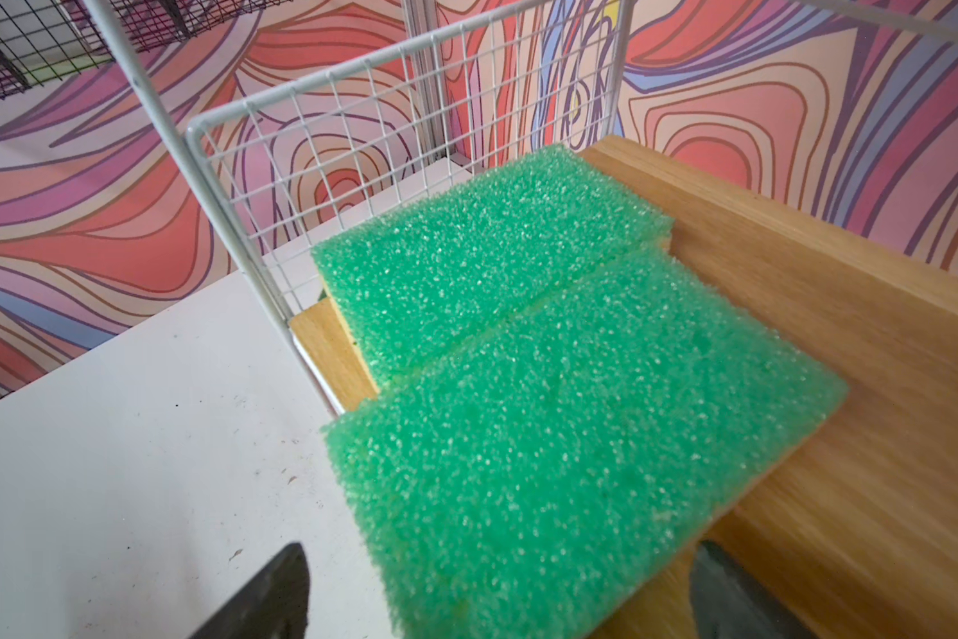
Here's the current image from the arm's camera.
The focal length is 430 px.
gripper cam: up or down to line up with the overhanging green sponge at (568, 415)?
Up

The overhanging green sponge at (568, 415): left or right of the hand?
Right

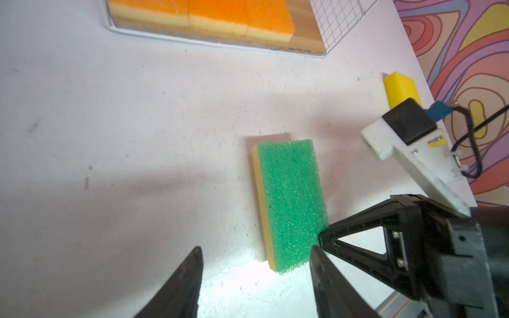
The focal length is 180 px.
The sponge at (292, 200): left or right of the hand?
Right

